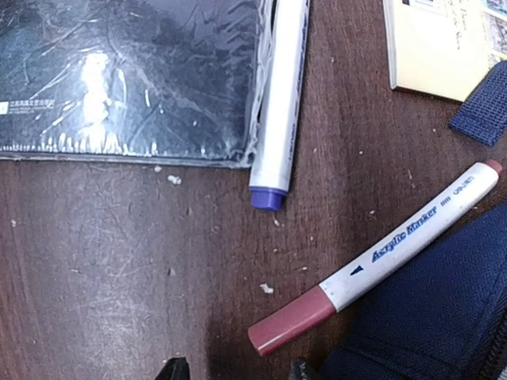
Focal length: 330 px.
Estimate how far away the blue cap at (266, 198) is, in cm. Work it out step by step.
Real size ≈ 1.0 cm
Edges: (252, 197), (282, 200)
Size in the image = √((282 - 252)² + (200 - 197)²) = 30 px
Distance from the camera = focal length · real size / size in the image = 330 · 1.0 / 30 = 11.0 cm
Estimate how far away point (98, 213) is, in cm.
11.4
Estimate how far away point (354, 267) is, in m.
0.111
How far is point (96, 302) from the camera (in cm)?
11.3
